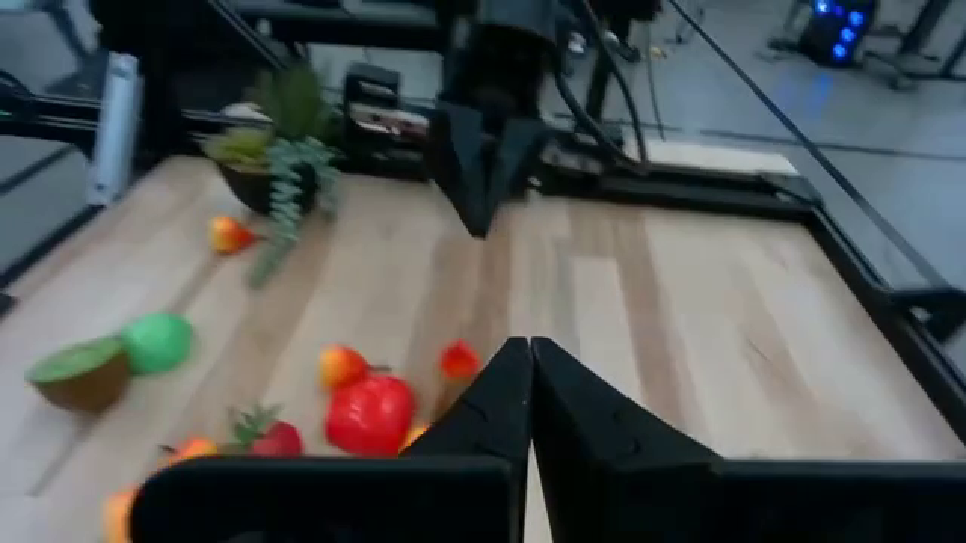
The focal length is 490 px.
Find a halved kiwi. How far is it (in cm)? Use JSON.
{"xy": [79, 377], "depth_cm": 28.9}
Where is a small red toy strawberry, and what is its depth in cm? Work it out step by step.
Location: (266, 436)
Edges: (233, 430), (296, 430)
Span in pixels = 296 − 233 = 63 px
True span ≈ 3.5 cm
Depth = focal length × true span ÷ span in pixels = 490 × 3.5 ÷ 63 = 27.2 cm
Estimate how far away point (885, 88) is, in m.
4.021
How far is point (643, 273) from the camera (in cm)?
46.5
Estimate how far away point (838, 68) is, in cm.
432.3
